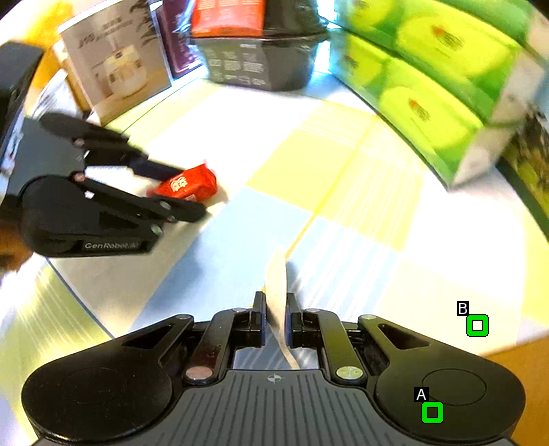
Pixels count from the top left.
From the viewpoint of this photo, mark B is 146 mm away.
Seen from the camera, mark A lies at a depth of 38 mm.
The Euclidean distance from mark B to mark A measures 169 mm.
